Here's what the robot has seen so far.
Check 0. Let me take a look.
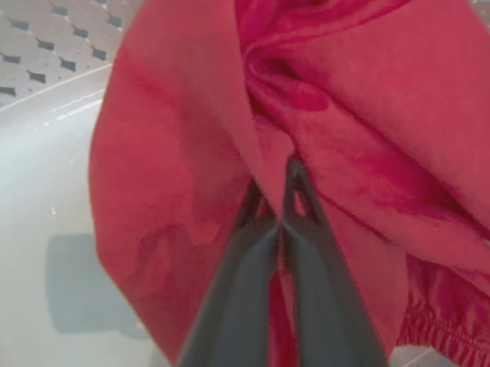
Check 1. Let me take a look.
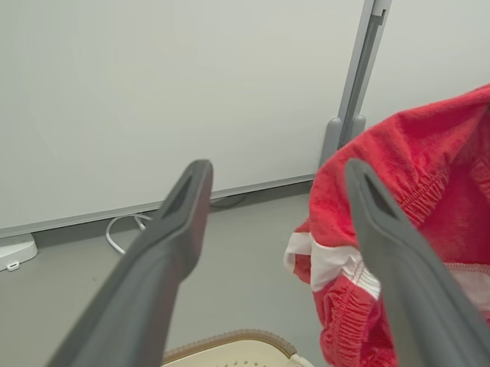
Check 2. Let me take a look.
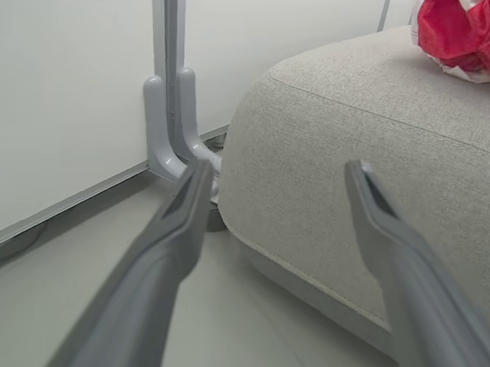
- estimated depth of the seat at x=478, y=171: 271 mm.
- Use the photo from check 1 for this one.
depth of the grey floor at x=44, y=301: 666 mm.
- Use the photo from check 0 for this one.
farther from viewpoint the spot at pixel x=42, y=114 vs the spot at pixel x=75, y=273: The spot at pixel x=75, y=273.
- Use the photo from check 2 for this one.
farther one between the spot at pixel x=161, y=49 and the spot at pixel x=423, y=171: The spot at pixel x=161, y=49.
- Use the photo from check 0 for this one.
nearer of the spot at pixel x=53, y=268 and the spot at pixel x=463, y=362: The spot at pixel x=463, y=362.
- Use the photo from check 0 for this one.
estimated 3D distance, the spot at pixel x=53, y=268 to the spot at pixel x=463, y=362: 188 mm.
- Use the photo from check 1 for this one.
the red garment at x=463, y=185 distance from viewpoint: 190 mm.
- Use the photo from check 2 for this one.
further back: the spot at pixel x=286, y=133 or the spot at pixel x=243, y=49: The spot at pixel x=243, y=49.
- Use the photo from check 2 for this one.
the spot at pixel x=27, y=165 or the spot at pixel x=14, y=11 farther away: The spot at pixel x=27, y=165.
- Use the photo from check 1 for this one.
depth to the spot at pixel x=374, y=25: 720 mm.
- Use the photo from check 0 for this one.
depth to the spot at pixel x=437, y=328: 147 mm.
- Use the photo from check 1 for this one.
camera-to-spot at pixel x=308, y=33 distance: 678 mm.
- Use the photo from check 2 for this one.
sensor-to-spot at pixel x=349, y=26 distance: 1126 mm.
